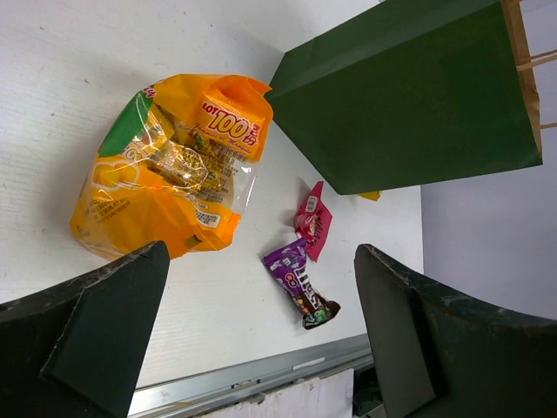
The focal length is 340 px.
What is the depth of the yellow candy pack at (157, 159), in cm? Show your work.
True span ≈ 11.4 cm
Edge pixels: (104, 141), (249, 192)
Span in the image = √((249 − 104)² + (192 − 141)²) = 154 px
Depth = focal length × true span ÷ span in the image = 340 × 11.4 ÷ 154 = 25.2 cm
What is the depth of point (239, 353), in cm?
38.9
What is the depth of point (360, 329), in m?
0.581
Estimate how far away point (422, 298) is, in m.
0.084
